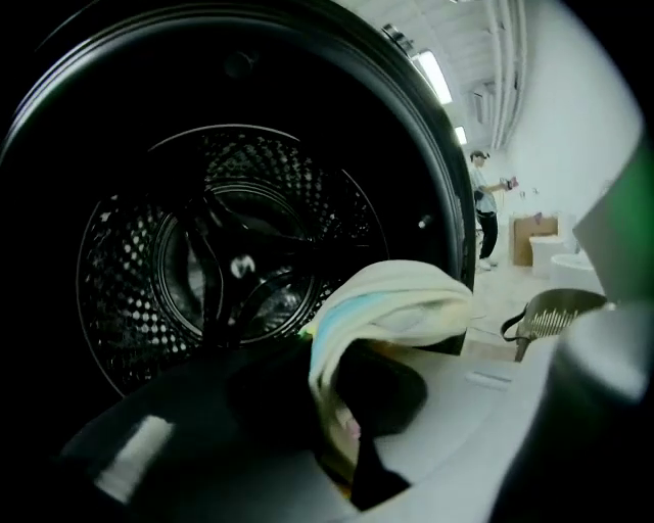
Input: What's the depth to the perforated drum @ (235, 256)?
a: 17.3 in
b: 10.8 in
c: 44.1 in
d: 27.6 in
Output: a
Input: please estimate depth for the point at (202, 330)
a: 28.2 in
b: 7.1 in
c: 14.2 in
Output: c
Input: Which is nearer in depth, the point at (202, 293) or the point at (237, 263)?
a: the point at (202, 293)
b: the point at (237, 263)
Output: a
